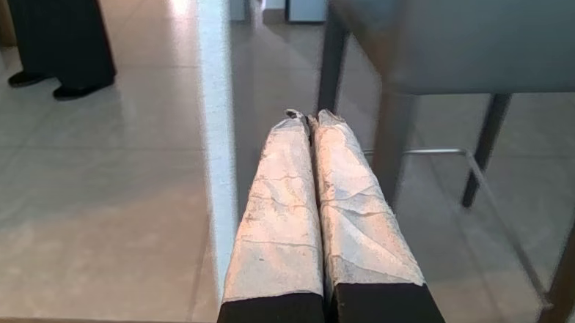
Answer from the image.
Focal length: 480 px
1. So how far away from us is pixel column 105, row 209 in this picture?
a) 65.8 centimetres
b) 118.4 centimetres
b
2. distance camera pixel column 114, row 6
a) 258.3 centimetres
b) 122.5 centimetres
a
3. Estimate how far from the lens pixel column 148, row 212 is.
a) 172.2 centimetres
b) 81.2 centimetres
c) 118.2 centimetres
c
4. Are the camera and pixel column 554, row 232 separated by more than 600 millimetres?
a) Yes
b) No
a
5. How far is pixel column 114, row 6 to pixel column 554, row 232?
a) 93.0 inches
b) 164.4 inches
a
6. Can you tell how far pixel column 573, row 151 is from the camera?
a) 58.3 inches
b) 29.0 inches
a
